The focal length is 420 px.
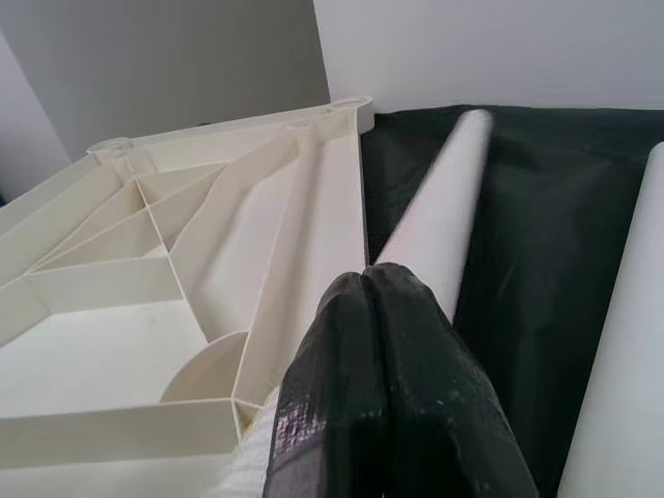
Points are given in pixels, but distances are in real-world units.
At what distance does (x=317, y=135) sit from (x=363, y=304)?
0.417 meters

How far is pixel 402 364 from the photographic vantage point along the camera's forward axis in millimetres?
61

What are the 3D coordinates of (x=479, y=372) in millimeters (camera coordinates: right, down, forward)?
(23, 20, 65)

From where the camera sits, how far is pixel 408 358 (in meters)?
0.062

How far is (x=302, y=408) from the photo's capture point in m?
0.061

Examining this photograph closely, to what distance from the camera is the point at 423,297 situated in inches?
2.94

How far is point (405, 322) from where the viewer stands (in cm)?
6.7

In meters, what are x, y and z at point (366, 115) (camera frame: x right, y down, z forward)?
(0.041, -0.154, 0.500)

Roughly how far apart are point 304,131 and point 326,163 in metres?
0.058

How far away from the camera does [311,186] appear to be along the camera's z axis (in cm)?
37.0

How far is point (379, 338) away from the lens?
0.220 feet

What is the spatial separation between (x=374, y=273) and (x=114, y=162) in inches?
18.80

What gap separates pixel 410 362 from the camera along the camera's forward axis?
6.1 centimetres

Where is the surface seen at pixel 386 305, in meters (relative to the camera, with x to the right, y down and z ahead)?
(0.009, 0.011, 0.072)

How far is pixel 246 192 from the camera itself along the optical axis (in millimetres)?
423
